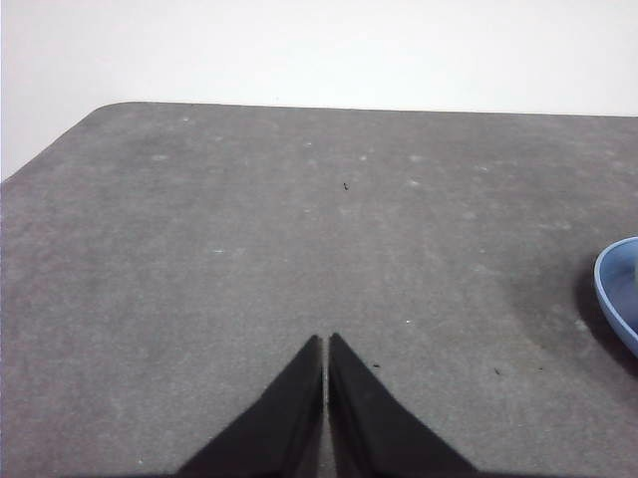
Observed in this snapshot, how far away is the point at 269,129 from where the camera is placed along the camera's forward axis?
23.88 inches

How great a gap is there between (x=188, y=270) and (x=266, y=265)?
0.190 ft

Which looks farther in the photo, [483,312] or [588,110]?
[588,110]

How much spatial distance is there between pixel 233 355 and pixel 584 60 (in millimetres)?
697

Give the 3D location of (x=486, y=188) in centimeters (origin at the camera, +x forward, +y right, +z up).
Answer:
(48.6, 17.2, 5.5)

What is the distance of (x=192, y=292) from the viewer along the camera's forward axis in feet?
1.048

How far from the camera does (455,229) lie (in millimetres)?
411

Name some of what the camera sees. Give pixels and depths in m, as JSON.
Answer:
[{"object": "plate", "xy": [620, 295], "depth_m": 0.328}]

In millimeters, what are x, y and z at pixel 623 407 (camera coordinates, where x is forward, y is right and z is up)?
(255, 167, -95)

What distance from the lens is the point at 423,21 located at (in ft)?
2.108

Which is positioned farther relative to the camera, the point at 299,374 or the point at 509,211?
the point at 509,211

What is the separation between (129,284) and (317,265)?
0.137 meters

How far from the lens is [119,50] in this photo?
637 mm

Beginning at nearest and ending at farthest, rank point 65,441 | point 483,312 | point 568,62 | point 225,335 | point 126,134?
point 65,441 < point 225,335 < point 483,312 < point 126,134 < point 568,62

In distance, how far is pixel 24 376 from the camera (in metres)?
0.252

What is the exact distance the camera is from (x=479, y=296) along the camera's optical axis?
0.333 meters

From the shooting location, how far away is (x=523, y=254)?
383mm

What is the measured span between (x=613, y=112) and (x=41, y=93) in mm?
880
